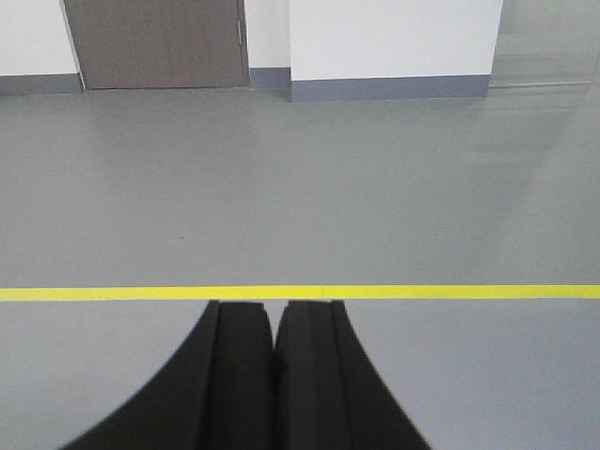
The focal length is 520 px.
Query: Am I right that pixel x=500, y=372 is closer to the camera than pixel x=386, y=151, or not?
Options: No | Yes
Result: Yes
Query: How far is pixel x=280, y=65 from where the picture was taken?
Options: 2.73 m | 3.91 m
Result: 2.73 m
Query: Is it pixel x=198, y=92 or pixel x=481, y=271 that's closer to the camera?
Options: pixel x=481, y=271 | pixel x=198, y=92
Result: pixel x=481, y=271
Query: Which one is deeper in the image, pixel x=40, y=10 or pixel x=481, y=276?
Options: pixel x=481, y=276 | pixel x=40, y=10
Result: pixel x=40, y=10
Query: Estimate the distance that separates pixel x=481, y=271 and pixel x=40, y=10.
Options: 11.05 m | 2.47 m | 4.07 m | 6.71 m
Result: 2.47 m
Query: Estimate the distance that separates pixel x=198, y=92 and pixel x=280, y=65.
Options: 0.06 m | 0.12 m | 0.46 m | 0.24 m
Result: 0.46 m
